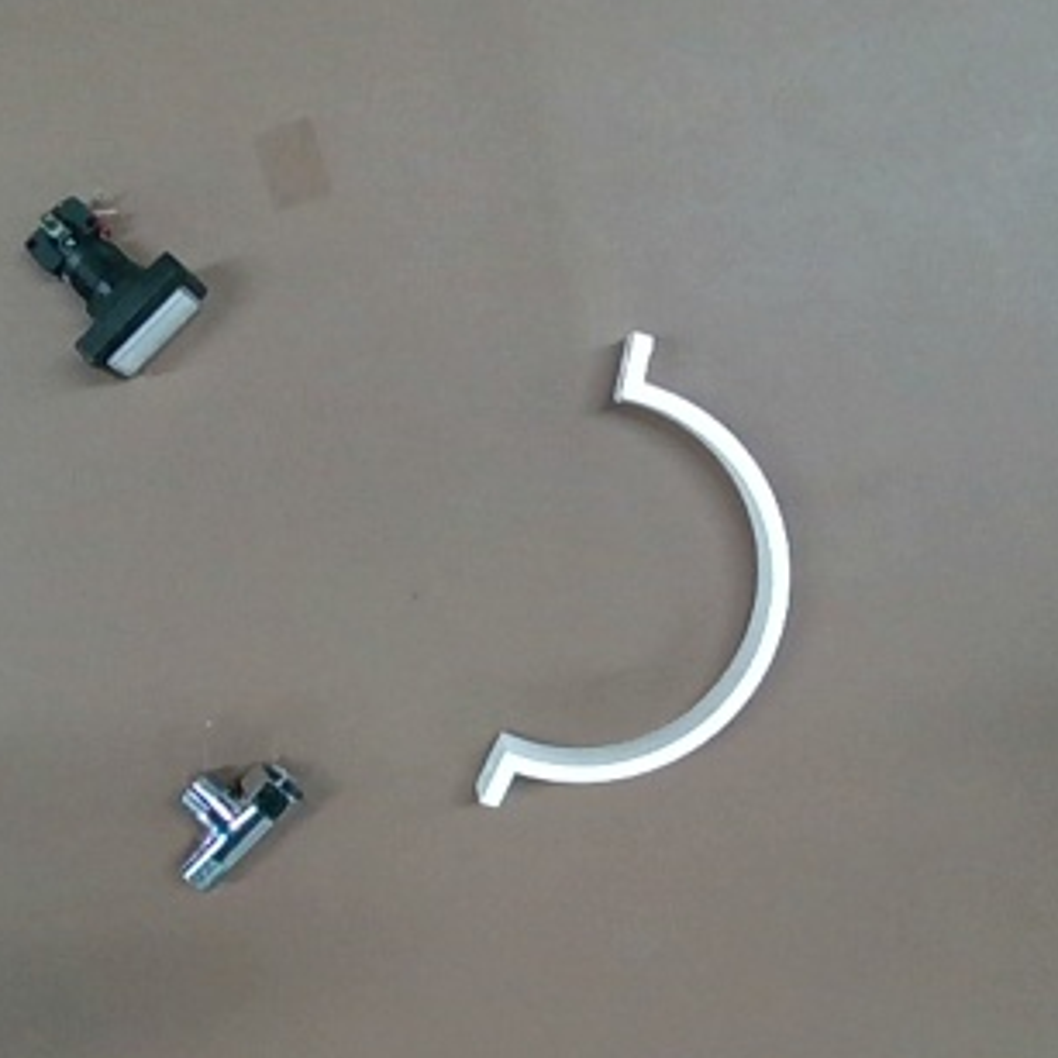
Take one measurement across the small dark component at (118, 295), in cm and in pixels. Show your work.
Actual size ~ 6.6 cm
Edges: (42, 219), (166, 343)
Size in pixels = sqrt((166 - 42)**2 + (343 - 219)**2) = 175 px
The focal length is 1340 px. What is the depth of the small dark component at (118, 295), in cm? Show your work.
Distance = focal length * actual size / size in pixels = 1340 * 6.6 / 175 = 50.5 cm
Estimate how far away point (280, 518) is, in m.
0.54
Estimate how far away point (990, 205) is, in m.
0.52
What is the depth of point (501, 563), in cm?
53.9
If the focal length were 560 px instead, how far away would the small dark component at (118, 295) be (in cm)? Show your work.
Distance = focal length * actual size / size in pixels = 560 * 6.6 / 175 = 21.1 cm
